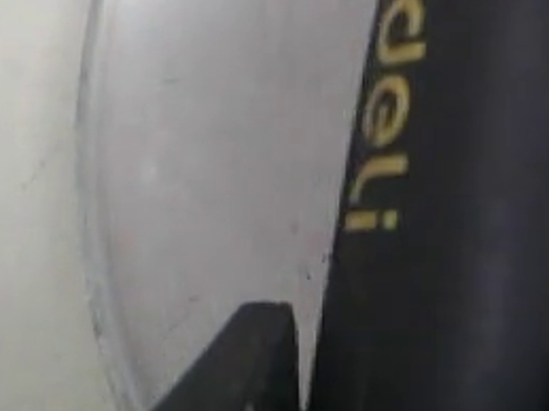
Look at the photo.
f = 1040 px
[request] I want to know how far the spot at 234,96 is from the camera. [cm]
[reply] approx. 18.0 centimetres
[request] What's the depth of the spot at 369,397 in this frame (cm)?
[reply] approx. 9.9 centimetres
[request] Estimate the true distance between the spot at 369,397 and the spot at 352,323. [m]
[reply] approx. 0.007 metres
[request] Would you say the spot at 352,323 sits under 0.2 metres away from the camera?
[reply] yes
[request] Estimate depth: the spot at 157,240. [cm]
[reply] approx. 18.1 centimetres
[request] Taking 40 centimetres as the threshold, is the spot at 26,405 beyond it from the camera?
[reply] no
